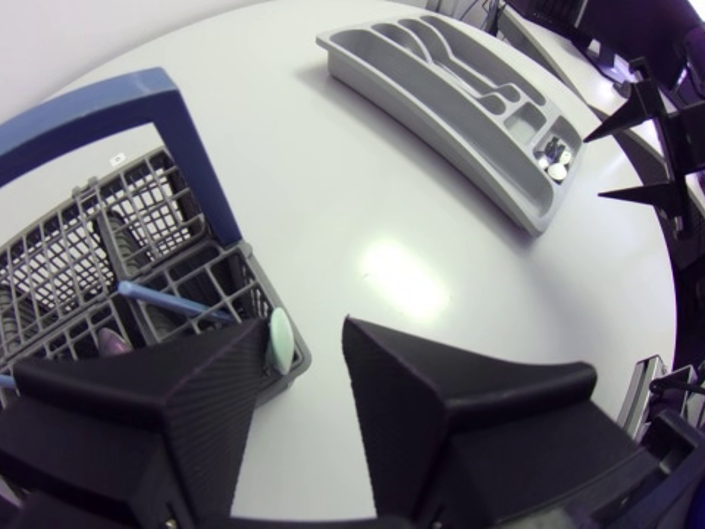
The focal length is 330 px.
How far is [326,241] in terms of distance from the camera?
11.46 inches

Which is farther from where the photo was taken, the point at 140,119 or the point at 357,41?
the point at 357,41

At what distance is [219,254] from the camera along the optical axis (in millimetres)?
140

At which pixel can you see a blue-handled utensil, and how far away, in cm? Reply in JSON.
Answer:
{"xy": [174, 300], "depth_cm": 12.2}

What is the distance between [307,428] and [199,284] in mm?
147

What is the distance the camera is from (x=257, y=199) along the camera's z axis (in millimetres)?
297

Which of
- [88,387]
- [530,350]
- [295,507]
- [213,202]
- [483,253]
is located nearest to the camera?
[88,387]

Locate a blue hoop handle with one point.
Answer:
(166, 109)

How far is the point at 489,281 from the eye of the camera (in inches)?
12.07

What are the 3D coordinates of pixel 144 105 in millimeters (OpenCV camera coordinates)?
(-50, -39, 63)

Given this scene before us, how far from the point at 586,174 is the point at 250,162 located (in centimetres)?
50.7

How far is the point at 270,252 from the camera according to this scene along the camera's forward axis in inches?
10.90

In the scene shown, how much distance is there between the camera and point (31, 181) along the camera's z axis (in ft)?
0.823

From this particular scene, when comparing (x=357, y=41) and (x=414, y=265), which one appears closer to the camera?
(x=414, y=265)

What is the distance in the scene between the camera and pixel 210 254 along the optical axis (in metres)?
0.141

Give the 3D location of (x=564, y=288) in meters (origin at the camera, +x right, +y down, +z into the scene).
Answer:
(0.242, 0.031, 0.323)

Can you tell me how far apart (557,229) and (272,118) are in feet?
1.214

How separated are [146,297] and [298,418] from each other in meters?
0.155

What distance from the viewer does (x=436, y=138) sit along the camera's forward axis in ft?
1.131
